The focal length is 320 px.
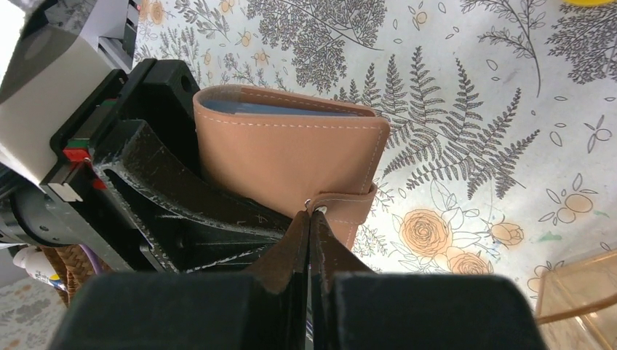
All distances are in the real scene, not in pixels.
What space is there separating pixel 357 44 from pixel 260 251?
0.603 ft

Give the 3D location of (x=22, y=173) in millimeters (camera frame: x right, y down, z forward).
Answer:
(-92, -2, 99)

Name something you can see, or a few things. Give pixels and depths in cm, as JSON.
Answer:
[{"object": "card holder", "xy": [290, 157], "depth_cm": 12.3}]

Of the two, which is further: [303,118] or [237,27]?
[237,27]

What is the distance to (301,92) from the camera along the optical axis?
0.966 ft

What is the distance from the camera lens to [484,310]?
0.03m

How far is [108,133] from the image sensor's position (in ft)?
0.35

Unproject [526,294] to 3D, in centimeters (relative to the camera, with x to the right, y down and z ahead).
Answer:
(14.8, 7.9, 21.4)

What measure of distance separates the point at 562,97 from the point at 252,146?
0.606 ft

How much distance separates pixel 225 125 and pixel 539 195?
0.20 metres

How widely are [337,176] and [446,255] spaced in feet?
0.52

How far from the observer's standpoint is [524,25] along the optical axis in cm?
18.7

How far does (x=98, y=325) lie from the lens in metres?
0.03

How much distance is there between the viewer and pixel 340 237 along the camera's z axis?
159 mm

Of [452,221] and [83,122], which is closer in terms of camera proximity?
[83,122]

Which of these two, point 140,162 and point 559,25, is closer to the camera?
point 140,162

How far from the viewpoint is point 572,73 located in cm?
17.8

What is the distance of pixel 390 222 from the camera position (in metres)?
0.27
